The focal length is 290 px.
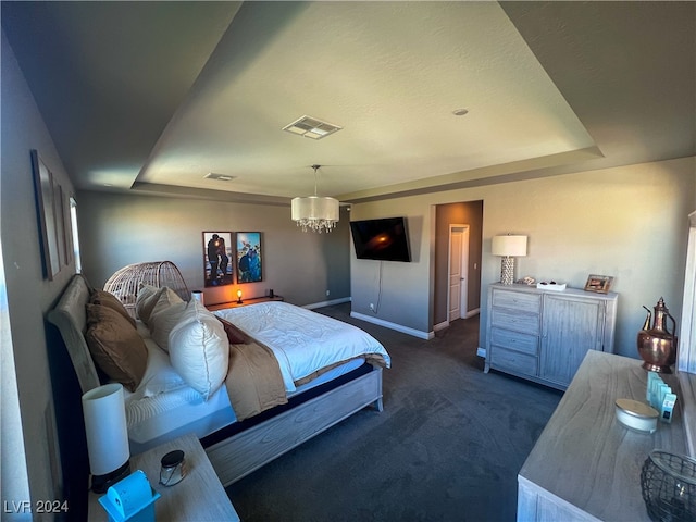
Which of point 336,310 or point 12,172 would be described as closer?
point 12,172

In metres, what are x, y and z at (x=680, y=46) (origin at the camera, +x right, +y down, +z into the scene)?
(1.24, -0.80, 1.06)

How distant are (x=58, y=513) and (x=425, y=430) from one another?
2405 mm

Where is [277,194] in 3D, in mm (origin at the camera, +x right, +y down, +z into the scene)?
(-1286, -1226, 5227)

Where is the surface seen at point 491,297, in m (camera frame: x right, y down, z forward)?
(1.79, 0.46, 3.57)

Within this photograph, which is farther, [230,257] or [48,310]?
[230,257]

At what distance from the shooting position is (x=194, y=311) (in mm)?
2039

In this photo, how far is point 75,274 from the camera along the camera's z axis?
2.65 meters

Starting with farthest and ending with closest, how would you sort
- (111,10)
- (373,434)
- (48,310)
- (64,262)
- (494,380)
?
(494,380)
(373,434)
(64,262)
(48,310)
(111,10)

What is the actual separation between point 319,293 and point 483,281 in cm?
397

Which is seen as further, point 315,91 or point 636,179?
point 636,179

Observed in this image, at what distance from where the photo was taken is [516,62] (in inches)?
56.4

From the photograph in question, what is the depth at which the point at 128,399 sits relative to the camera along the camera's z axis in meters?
1.67

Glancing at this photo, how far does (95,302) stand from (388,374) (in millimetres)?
3035

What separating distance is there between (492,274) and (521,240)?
716mm

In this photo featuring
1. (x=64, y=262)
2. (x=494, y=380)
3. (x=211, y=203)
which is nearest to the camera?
(x=64, y=262)

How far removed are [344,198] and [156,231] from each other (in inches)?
128

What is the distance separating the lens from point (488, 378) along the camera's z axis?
349cm

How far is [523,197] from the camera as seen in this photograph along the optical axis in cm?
362

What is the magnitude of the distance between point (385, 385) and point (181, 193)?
4.10 metres

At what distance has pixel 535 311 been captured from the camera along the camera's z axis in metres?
3.22

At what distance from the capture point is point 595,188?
3.09m

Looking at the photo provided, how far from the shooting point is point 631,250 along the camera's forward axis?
115 inches
